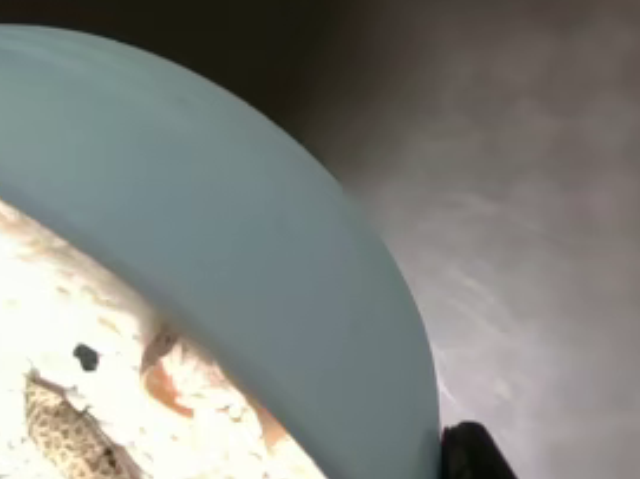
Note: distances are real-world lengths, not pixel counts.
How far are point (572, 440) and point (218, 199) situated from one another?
15.3 centimetres

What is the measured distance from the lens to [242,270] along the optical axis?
6.8cm

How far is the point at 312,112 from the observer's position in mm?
169

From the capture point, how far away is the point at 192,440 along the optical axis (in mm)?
99

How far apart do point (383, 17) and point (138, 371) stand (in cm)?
9.6

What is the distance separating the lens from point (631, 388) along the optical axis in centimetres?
18.6

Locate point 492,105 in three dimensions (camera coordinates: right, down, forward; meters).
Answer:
(0.038, -0.030, 0.164)

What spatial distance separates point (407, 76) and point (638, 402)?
101mm

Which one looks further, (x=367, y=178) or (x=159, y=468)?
(x=367, y=178)

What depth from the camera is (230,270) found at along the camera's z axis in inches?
2.63

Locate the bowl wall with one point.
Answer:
[230, 215]

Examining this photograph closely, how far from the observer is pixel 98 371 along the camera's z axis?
98mm

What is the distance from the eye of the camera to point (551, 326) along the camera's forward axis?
0.182 m

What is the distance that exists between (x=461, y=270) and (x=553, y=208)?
2.6 centimetres

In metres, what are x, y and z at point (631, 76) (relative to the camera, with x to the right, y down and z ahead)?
(0.068, -0.036, 0.159)

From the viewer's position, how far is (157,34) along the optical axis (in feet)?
0.547

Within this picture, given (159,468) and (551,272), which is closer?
(159,468)
